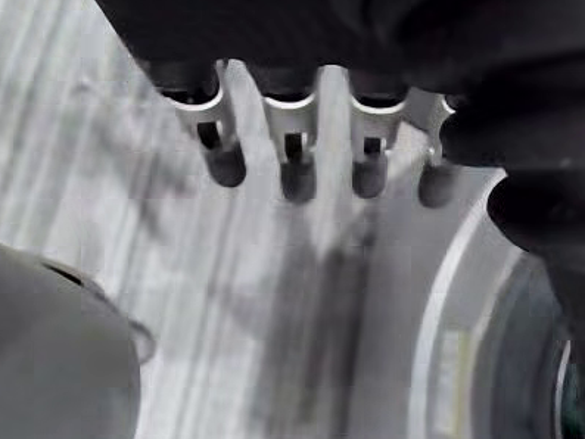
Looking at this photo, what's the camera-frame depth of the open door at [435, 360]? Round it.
Approx. 18in

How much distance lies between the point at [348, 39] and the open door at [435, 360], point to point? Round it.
Approx. 17in

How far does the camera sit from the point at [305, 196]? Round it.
Approx. 8in

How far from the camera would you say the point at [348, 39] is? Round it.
Approx. 4in

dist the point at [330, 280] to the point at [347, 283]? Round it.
Approx. 1in

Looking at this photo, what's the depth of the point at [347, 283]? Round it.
Approx. 26in

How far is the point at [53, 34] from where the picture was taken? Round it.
Approx. 25in

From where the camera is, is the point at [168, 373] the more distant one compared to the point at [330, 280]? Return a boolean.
False

